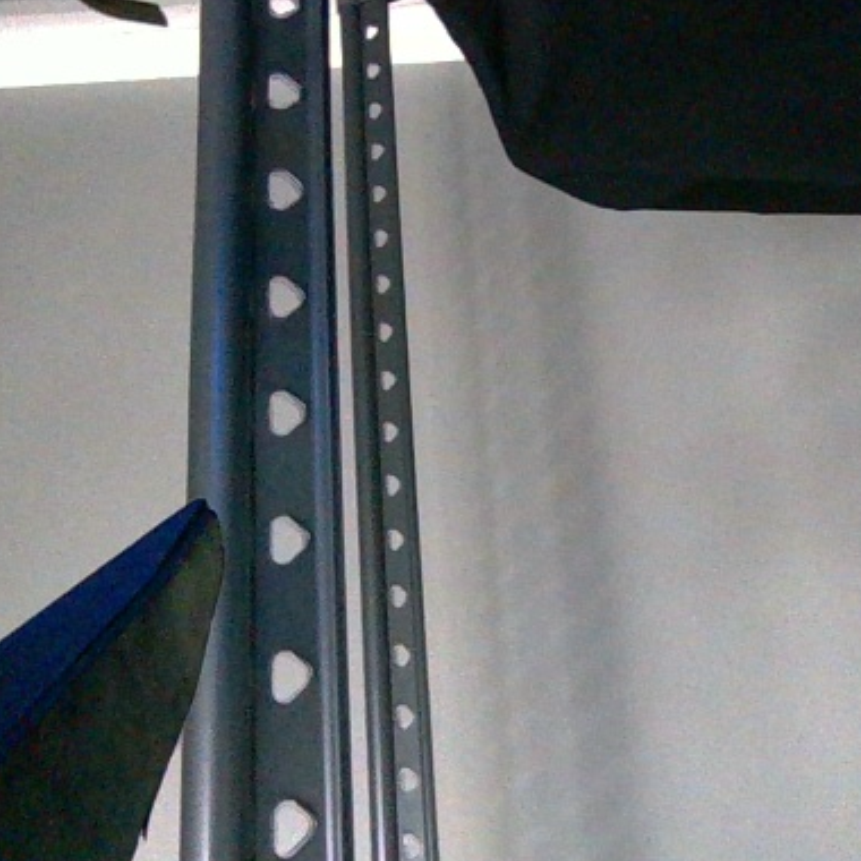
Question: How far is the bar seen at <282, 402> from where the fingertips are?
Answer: 30.3 centimeters.

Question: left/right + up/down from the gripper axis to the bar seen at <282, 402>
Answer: 10.1 centimeters to the left, then 13.9 centimeters down.

